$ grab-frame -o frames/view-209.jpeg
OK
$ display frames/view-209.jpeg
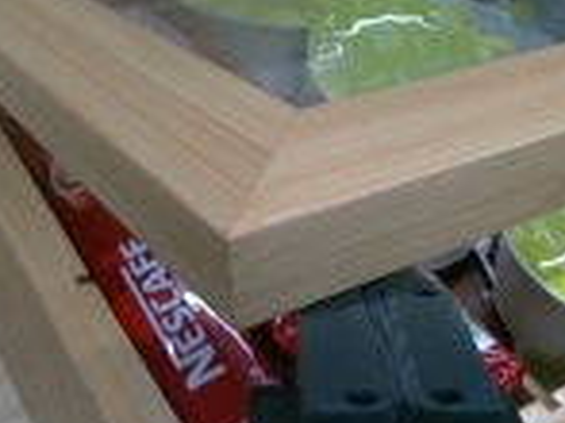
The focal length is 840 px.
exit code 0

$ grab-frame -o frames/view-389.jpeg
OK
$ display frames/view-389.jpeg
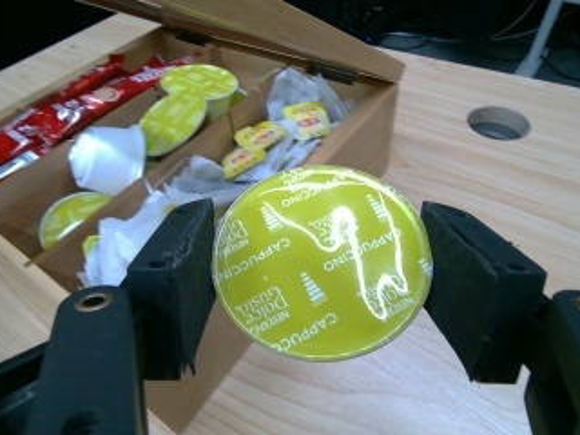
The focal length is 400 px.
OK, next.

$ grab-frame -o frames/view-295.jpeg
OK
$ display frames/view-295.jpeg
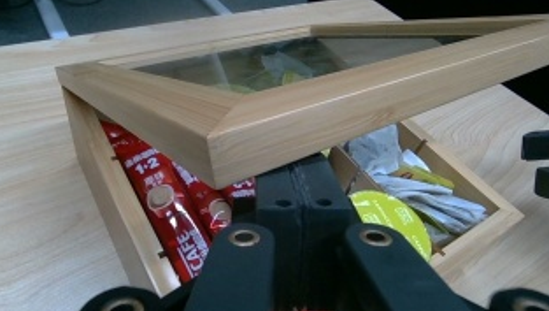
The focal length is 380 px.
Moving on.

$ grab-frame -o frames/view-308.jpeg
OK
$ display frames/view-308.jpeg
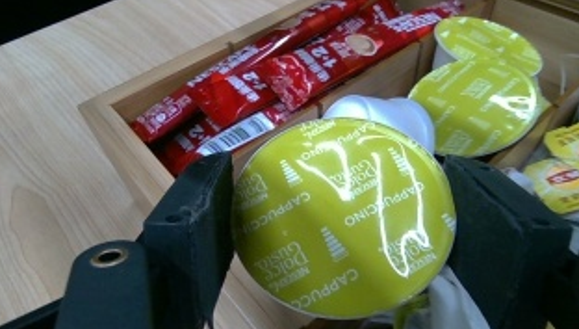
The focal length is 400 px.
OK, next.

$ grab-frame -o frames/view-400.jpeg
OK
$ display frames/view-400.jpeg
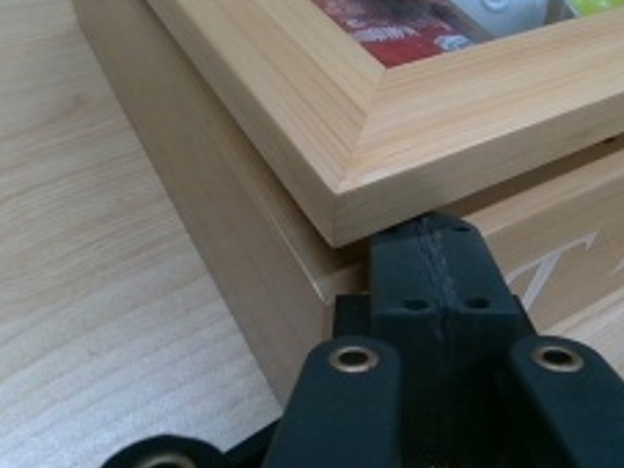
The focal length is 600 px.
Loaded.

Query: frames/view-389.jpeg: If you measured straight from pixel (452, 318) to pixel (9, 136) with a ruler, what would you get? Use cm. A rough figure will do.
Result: 27
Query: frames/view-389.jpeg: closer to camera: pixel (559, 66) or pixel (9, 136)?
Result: pixel (9, 136)
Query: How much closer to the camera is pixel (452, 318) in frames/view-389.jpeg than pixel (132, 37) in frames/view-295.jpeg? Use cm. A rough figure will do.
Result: 35
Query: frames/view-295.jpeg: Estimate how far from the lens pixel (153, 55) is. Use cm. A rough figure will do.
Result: 28
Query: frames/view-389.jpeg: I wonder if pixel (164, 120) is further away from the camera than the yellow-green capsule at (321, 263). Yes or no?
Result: Yes.
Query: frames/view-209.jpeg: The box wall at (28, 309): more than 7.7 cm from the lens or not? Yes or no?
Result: Yes.
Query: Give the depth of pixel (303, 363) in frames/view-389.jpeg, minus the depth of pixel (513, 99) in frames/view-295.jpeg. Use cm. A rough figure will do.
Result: -31
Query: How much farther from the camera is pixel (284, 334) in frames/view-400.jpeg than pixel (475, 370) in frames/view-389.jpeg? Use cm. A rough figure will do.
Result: 5
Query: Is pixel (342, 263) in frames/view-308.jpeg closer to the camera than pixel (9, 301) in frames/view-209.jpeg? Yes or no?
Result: Yes.
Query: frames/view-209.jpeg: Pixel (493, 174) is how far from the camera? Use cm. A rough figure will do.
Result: 10
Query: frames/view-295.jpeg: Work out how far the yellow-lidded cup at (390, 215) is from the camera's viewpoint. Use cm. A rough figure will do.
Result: 22
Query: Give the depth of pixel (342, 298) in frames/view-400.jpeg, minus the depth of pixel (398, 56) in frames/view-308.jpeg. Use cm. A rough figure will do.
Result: -10
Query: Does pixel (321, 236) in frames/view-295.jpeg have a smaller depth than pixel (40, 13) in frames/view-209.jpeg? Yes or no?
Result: Yes.
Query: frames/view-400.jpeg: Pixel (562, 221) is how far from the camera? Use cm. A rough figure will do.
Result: 13
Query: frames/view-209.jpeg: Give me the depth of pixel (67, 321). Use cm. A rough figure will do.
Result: 17
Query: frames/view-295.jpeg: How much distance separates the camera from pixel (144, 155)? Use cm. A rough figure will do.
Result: 22
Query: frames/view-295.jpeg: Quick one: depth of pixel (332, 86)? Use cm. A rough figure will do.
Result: 11
